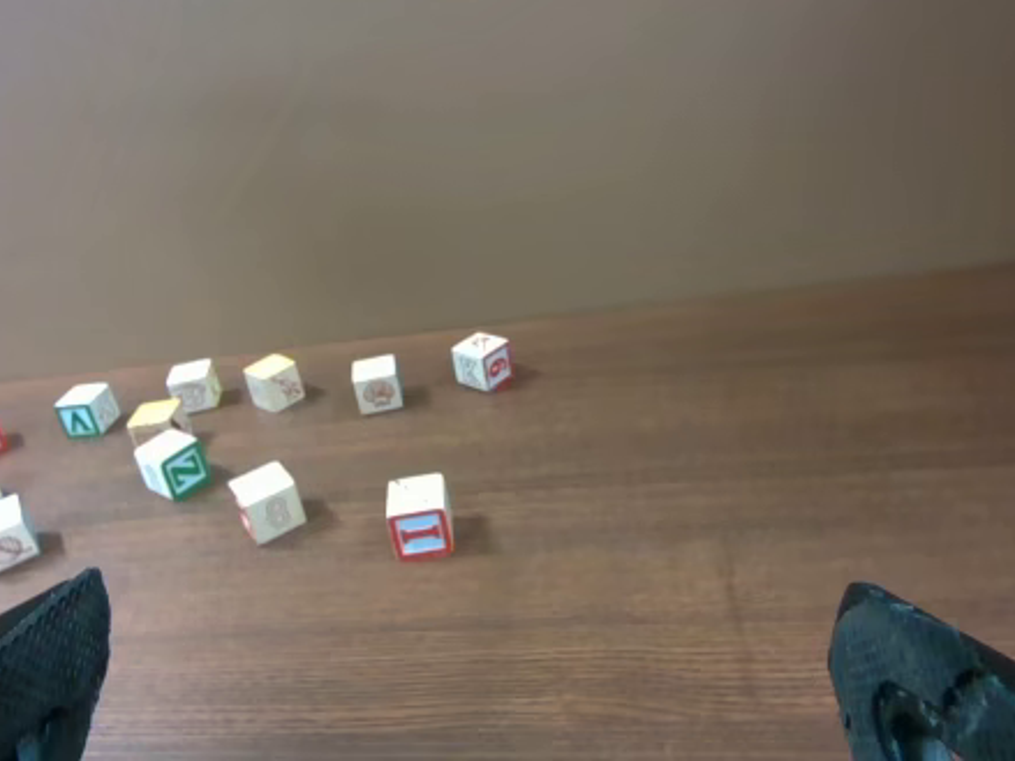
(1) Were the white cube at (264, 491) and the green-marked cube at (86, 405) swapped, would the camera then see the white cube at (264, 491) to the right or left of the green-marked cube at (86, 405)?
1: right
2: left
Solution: 2: left
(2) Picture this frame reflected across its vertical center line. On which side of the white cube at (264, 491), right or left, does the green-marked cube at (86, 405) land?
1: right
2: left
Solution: 1: right
